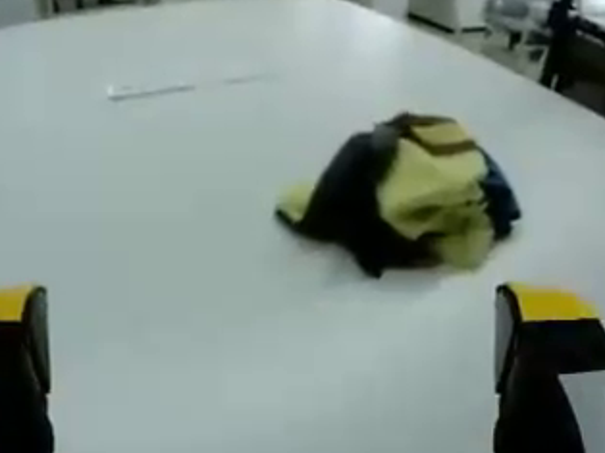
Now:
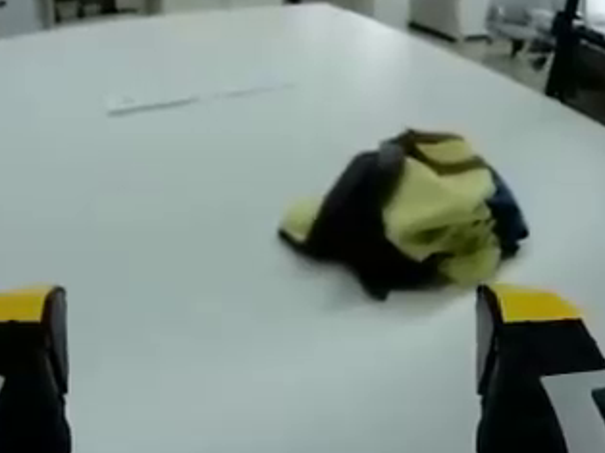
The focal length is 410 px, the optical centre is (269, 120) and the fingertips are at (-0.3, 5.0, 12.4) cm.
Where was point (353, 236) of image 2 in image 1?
[348, 215]
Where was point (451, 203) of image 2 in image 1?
[445, 183]
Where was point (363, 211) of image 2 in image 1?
[357, 191]
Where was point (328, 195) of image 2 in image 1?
[323, 176]
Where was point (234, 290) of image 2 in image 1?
[230, 270]
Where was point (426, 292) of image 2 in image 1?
[420, 270]
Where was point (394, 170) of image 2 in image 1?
[388, 151]
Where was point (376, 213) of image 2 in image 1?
[371, 192]
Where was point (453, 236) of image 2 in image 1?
[446, 215]
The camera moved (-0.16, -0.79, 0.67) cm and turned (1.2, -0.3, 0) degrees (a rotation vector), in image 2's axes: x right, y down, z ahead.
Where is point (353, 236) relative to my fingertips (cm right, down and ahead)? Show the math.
Match in image 1: (348, 215)
Lens distortion: too large to triangulate
Estimated depth ≈ 30.0 cm
Right of the camera ≈ 6.4 cm
Down from the camera ≈ 8.9 cm
Offset = (right, down, depth) − fingertips = (6.4, 8.9, 30.0) − (-0.3, 5.0, 12.4) = (6.7, 3.9, 17.6) cm
Between the fingers? no
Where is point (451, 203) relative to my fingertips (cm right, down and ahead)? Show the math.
Match in image 1: (445, 183)
Lens distortion: too large to triangulate
Estimated depth ≈ 27.5 cm
Right of the camera ≈ 13.3 cm
Down from the camera ≈ 6.1 cm
Offset = (right, down, depth) − fingertips = (13.3, 6.1, 27.5) − (-0.3, 5.0, 12.4) = (13.6, 1.1, 15.1) cm
Between the fingers? no
